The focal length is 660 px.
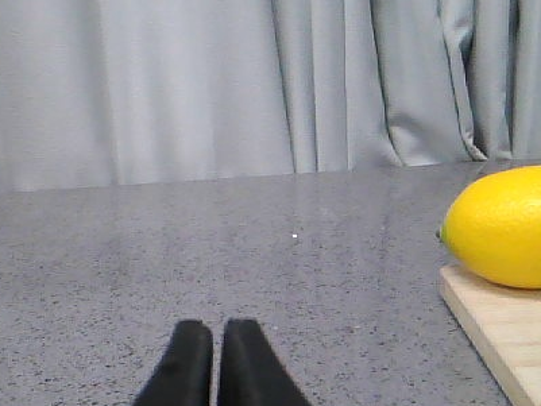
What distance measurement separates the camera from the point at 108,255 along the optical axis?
20.61 inches

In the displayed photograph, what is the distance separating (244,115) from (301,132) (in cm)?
6.7

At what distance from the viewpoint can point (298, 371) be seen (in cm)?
34.9

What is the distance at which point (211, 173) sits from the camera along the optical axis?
0.733 meters

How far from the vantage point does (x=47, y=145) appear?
71.0 centimetres

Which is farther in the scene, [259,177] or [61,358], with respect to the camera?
[259,177]

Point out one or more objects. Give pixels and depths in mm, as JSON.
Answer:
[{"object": "grey worktop", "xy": [96, 287], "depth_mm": 461}]

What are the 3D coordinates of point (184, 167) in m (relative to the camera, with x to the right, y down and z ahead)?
(-0.097, -0.039, 0.738)

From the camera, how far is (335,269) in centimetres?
47.7

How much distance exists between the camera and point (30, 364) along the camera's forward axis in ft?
1.198

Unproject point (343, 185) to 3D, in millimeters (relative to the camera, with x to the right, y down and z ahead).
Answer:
(74, -18, 685)

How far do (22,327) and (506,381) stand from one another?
10.88 inches

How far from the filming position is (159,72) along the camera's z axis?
719 mm

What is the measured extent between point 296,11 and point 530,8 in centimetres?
23.7

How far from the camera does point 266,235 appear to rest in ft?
1.811

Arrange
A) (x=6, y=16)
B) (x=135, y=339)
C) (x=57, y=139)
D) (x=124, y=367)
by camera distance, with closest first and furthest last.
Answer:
(x=124, y=367) < (x=135, y=339) < (x=6, y=16) < (x=57, y=139)

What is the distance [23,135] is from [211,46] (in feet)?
0.738
